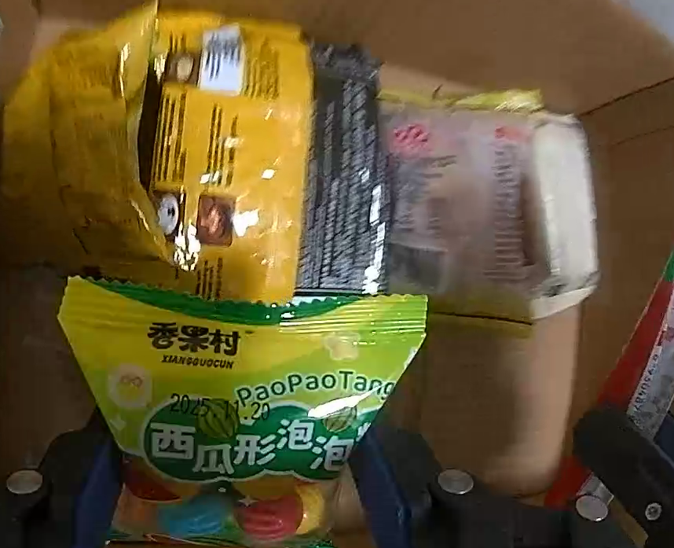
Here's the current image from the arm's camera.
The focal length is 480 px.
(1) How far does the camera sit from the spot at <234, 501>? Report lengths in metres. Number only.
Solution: 0.095
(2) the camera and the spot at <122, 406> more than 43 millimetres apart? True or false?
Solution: true
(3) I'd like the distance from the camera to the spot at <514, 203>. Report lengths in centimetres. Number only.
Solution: 20.2
